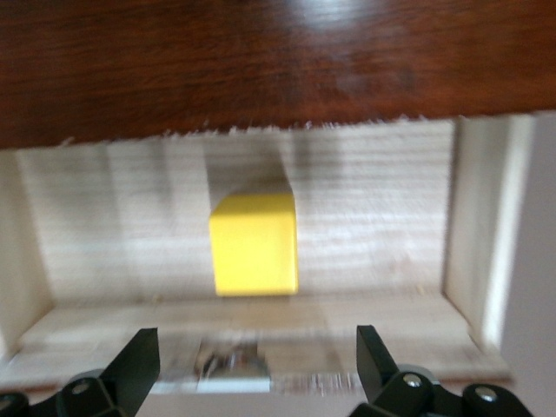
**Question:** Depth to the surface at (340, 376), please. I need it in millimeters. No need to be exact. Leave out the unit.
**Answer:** 197

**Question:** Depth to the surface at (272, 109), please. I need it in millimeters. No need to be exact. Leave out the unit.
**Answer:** 139

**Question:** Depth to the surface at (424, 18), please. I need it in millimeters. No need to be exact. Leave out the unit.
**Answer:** 129

